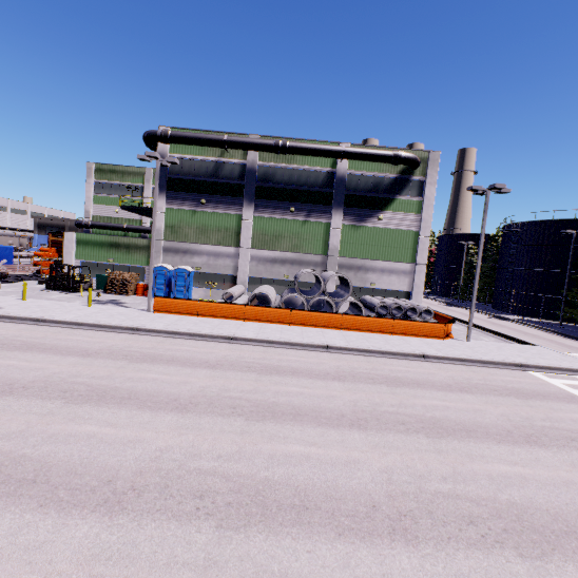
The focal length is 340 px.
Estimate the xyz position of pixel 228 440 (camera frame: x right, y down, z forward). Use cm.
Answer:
(-148, 366, 821)

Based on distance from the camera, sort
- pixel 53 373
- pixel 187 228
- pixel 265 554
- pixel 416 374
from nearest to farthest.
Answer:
pixel 265 554
pixel 53 373
pixel 416 374
pixel 187 228

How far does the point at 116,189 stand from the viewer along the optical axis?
46.0 metres

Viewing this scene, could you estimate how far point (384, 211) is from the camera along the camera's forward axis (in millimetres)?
30429

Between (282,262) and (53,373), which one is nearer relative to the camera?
(53,373)

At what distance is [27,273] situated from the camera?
38.3m

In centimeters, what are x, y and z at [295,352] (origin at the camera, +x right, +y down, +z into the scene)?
(33, 310, 1659)

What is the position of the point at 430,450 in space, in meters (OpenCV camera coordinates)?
(3.59, 4.09, 8.66)

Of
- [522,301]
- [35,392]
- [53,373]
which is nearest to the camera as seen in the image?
[35,392]

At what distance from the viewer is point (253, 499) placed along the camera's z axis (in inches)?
248

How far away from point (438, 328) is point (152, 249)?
62.7 ft

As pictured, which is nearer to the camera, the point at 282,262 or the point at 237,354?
the point at 237,354

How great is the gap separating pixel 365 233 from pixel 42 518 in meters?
28.8

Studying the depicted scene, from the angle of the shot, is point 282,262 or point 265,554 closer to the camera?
point 265,554

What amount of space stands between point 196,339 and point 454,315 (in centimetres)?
3118

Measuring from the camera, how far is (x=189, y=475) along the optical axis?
268 inches

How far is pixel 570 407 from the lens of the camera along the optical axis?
1272cm

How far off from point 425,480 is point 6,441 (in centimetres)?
913

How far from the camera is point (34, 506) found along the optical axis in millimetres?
5611

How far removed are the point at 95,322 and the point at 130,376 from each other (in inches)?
307

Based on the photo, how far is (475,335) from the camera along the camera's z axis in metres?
26.9

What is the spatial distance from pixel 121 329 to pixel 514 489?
56.0 feet

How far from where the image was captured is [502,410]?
1177cm
